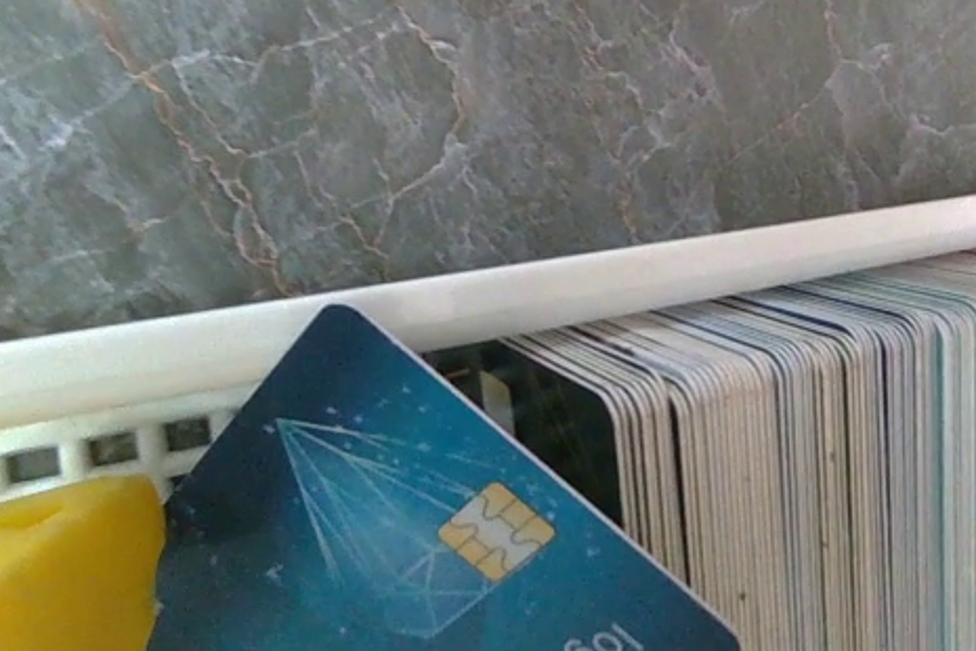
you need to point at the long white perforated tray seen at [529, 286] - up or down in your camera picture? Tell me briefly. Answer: That's a move up.
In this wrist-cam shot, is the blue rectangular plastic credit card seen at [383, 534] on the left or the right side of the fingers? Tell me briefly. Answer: Left, no doubt.
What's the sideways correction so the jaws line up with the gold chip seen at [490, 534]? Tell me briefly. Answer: Estimate: 9 mm left.
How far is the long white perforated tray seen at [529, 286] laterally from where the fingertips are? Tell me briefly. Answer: That's 6 mm left.
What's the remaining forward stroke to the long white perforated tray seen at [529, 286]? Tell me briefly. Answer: 12 mm forward.
